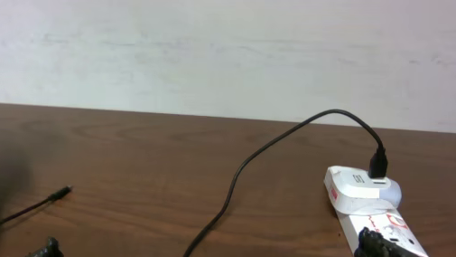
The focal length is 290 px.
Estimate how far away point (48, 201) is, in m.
0.38
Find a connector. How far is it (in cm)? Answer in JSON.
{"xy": [378, 163], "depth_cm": 31.8}
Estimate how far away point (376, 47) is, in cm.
52.2
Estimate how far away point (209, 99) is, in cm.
60.9
